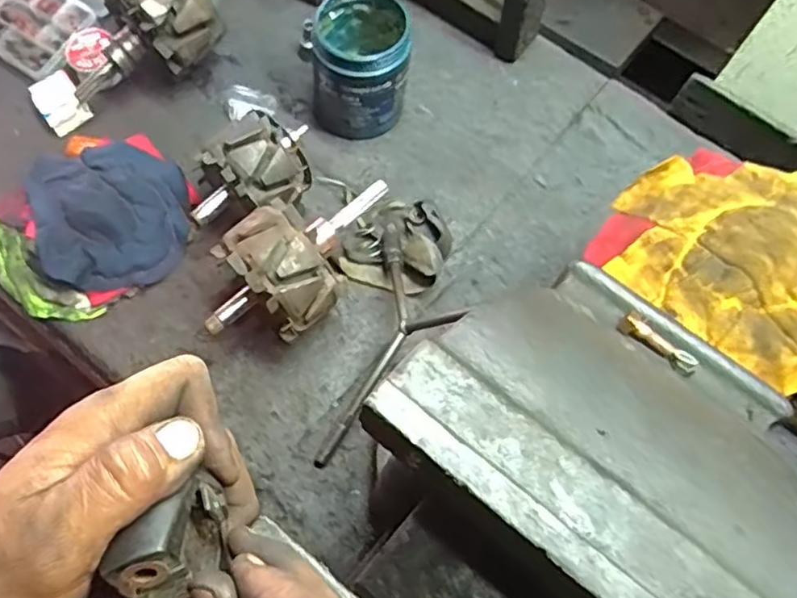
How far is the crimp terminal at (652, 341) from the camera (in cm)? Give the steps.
Edges: (621, 318), (696, 371)
Physical size ≈ 5.2 cm
Size in pixels = √((696 − 621)² + (371 − 318)²) = 92 px
Focal length ≈ 640 px
Depth = focal length × physical size ÷ size in pixels = 640 × 5.2 ÷ 92 = 36.2 cm
